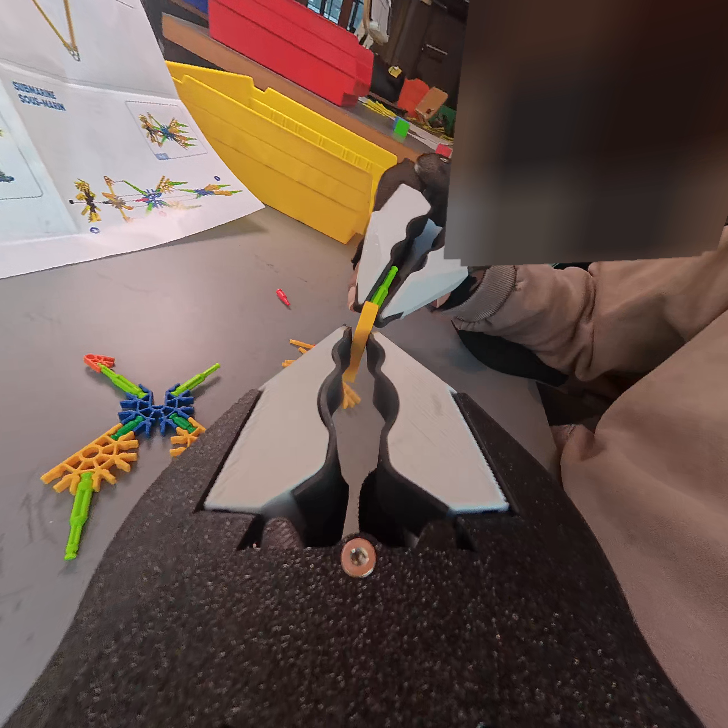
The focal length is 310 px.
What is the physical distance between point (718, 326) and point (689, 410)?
0.254ft

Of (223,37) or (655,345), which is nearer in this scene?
(655,345)

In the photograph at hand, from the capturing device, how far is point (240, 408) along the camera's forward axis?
89 millimetres

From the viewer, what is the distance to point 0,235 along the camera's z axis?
0.225 meters

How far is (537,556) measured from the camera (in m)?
0.056

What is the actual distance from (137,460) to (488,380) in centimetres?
32.7

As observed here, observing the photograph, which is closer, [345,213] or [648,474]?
[648,474]

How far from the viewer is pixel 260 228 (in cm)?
39.1

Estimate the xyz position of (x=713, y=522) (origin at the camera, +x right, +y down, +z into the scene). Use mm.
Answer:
(200, 91, 175)

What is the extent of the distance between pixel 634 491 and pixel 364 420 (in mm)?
198

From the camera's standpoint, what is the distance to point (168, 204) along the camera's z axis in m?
0.317

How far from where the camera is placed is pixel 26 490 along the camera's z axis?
5.55 inches

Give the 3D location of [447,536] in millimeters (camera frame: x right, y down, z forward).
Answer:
(16, 33, 58)

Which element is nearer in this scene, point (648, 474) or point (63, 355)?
point (63, 355)

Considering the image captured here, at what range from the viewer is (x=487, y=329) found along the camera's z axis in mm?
359

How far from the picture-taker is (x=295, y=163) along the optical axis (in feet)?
1.281

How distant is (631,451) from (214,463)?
0.974 feet

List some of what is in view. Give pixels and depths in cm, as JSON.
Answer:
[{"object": "grey table", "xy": [236, 295], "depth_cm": 28.7}, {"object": "green rod", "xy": [384, 285], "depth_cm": 15.0}, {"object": "instruction sheet", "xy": [98, 138], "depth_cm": 27.7}, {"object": "flat orange connector", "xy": [360, 342], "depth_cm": 14.1}, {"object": "yellow bin", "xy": [295, 157], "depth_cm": 38.6}]
